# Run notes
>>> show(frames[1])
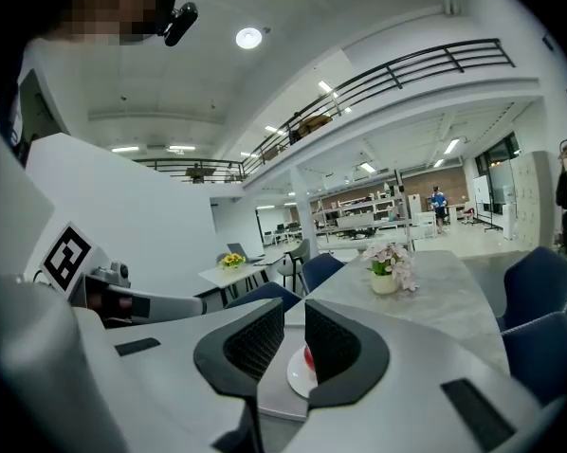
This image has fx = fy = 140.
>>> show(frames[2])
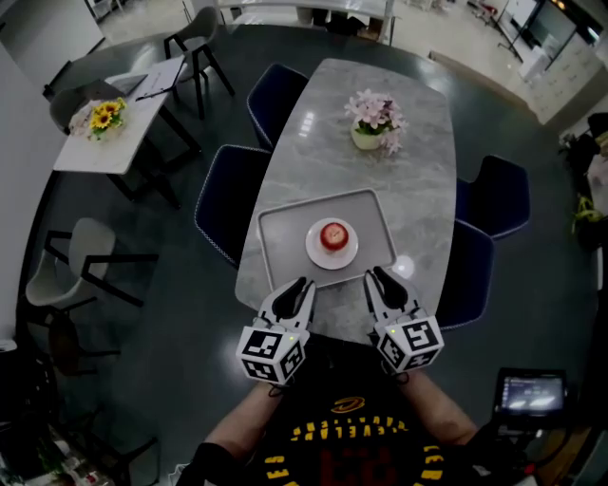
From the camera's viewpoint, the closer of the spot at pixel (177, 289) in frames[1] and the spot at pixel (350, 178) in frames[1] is the spot at pixel (177, 289) in frames[1].
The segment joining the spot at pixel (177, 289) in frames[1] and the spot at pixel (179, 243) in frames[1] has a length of 2.6 ft.
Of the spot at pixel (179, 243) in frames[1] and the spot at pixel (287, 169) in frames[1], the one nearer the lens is the spot at pixel (179, 243) in frames[1].
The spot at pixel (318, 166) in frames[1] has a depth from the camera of 13.5 ft.
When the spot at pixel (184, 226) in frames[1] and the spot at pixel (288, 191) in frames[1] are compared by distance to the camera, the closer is the spot at pixel (184, 226) in frames[1].
